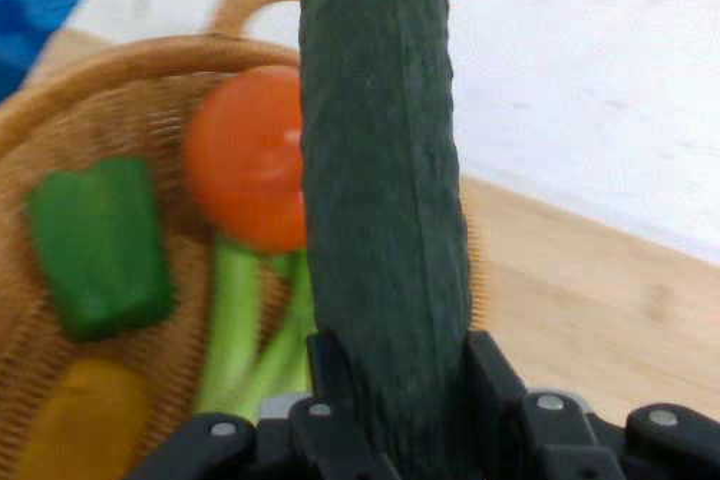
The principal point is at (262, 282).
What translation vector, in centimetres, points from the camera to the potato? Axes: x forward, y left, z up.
(42.6, 8.9, -8.0)
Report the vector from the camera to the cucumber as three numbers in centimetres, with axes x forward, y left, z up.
(18.8, -2.6, 1.8)
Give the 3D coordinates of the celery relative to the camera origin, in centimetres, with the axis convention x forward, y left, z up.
(44.2, 0.7, -2.2)
